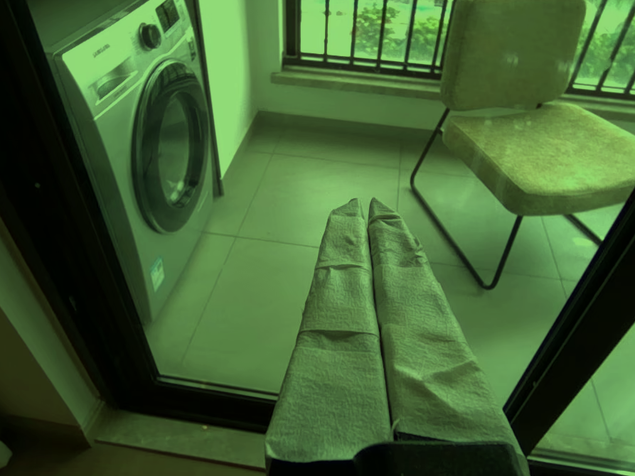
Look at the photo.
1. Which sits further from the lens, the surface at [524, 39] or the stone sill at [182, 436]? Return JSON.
{"answer": "surface at [524, 39]"}
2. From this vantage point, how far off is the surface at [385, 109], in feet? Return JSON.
{"answer_ft": 7.2}
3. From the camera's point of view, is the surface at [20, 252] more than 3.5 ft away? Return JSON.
{"answer": false}
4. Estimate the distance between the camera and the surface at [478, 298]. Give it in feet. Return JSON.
{"answer_ft": 5.1}
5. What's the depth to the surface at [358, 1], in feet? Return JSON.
{"answer_ft": 6.7}
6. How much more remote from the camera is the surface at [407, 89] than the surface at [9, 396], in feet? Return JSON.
{"answer_ft": 3.6}
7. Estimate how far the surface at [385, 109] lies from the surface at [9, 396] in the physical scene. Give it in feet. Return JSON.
{"answer_ft": 5.9}
